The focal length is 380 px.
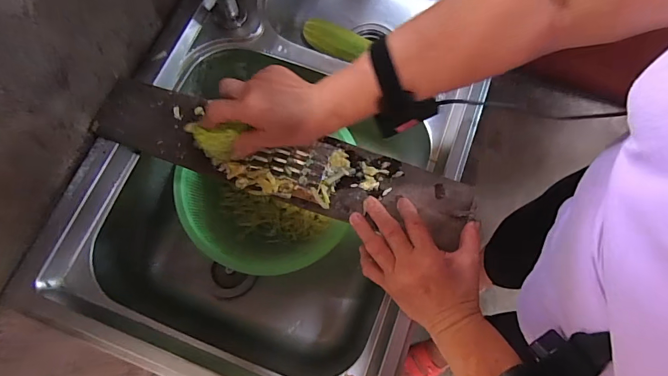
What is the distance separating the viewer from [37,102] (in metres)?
0.398

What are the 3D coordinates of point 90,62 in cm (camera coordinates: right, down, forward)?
(-28.7, -14.7, 45.0)

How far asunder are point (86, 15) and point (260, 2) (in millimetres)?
235

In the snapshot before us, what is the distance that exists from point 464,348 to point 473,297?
52 mm

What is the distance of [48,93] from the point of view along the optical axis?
41.0cm

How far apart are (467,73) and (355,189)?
7.10 inches

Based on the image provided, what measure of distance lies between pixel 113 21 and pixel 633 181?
21.43 inches

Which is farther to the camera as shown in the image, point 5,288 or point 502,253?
point 502,253

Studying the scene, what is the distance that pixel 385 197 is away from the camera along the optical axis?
45.4 centimetres

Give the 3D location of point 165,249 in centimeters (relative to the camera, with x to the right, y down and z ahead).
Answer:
(-27.1, 9.9, 61.5)

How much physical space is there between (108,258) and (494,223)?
3.642ft

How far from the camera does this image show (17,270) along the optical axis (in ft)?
1.477

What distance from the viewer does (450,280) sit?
383mm

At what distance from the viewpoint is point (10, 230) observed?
42.6 cm

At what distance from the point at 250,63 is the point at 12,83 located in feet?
1.000

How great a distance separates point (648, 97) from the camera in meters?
0.225

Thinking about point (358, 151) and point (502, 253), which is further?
point (502, 253)

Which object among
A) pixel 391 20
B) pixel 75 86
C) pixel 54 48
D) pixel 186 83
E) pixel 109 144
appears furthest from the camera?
pixel 391 20

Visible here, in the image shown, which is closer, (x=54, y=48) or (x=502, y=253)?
(x=54, y=48)

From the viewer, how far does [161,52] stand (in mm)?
525

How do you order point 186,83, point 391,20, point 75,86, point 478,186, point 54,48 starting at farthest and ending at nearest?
point 478,186
point 391,20
point 186,83
point 75,86
point 54,48

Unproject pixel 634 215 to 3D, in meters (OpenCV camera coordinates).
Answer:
(0.176, 0.016, 0.225)

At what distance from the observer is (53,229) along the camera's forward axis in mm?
467
